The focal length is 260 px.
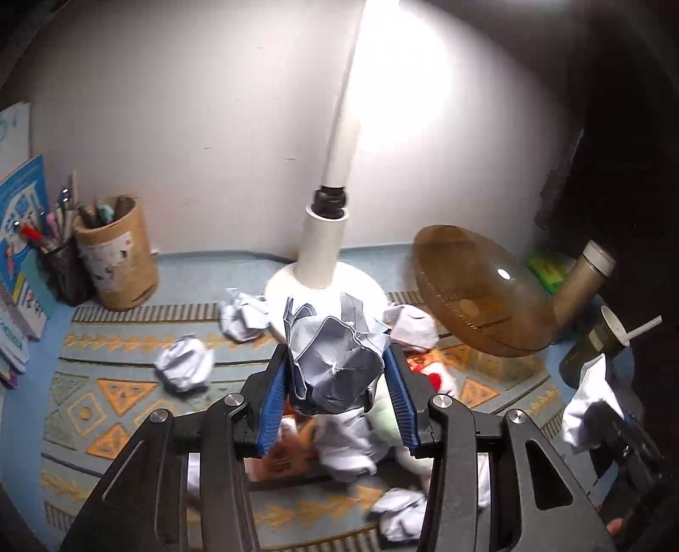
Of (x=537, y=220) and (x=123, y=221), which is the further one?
(x=537, y=220)

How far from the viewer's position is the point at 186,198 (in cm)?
28.3

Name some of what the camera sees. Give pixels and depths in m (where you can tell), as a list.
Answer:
- brown glass bowl (475, 292)
- cardboard tube (116, 254): 0.208 m
- mesh pen holder (59, 263)
- lit white desk lamp (322, 254): 0.298 m
- crumpled paper ball (335, 361): 0.098 m
- patterned mat (110, 395)

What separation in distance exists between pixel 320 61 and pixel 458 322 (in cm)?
33.5

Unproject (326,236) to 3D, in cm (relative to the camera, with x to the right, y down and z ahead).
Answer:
(-1.2, -5.1, 28.1)

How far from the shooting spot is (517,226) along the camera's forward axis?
48.1 cm

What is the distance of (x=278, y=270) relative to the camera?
36.6cm

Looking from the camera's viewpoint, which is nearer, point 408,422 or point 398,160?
point 408,422

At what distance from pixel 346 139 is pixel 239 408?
231mm

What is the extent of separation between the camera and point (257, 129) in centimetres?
25.4

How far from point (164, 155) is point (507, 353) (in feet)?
1.55

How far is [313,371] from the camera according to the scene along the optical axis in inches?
3.80

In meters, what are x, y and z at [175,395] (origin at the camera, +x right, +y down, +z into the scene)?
(-0.159, 0.111, 0.206)

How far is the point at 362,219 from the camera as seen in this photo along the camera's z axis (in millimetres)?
380

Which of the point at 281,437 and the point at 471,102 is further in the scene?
the point at 471,102

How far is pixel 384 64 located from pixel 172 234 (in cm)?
35.5

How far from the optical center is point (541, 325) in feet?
1.05

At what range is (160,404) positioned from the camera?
0.19 meters
